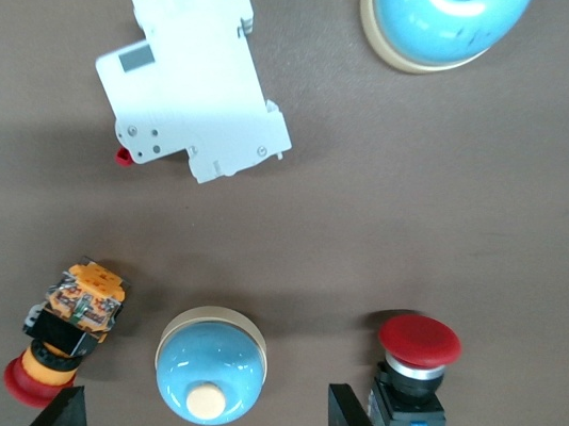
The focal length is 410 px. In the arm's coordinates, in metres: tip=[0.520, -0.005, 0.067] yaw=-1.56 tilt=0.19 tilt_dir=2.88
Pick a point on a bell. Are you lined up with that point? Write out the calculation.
Bell: pixel (210, 366)
Where the gripper would land: (217, 323)
Offset right in the picture ≈ -0.003 m
Offset up in the picture ≈ -0.015 m
Picture right, in the arm's axes = (cos(yaw), sin(yaw)) = (cos(-1.56), sin(-1.56)) = (0.011, -1.000)
Picture up, in the arm's axes = (-sin(yaw), cos(yaw)) = (1.000, 0.011)
Move = offset right × picture right + offset up × picture up = -0.003 × (0.011, -1.000) + (-0.015) × (1.000, 0.011) = (-0.015, 0.003) m
Goal = tip + move = (0.520, -0.005) + (-0.015, 0.003) = (0.505, -0.002) m
Length of the move = √((-0.015)² + 0.003²) = 0.015 m
Lined up (within 0.02 m)? 0.015 < 0.02, so yes
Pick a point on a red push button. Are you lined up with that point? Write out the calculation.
Red push button: pixel (412, 373)
Where the gripper would land: (217, 323)
Offset right in the picture ≈ 0.097 m
Offset up in the picture ≈ -0.017 m
Picture right, in the arm's axes = (cos(yaw), sin(yaw)) = (cos(-1.56), sin(-1.56)) = (0.011, -1.000)
Picture up, in the arm's axes = (-sin(yaw), cos(yaw)) = (1.000, 0.011)
Move = offset right × picture right + offset up × picture up = 0.097 × (0.011, -1.000) + (-0.017) × (1.000, 0.011) = (-0.016, -0.097) m
Goal = tip + move = (0.520, -0.005) + (-0.016, -0.097) = (0.504, -0.102) m
Length of the move = √((-0.016)² + (-0.097)²) = 0.098 m
Lined up (within 0.02 m)? 0.098 ≥ 0.02, so no
